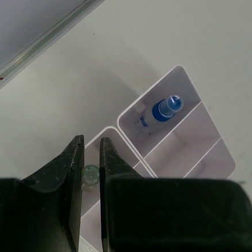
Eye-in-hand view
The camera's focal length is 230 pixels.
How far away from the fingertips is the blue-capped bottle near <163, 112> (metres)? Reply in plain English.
Something like 0.117 meters.
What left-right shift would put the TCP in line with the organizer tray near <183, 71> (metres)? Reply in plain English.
Looks like 0.091 meters right.
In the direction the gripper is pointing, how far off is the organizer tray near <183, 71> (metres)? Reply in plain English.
Estimated 0.106 meters.
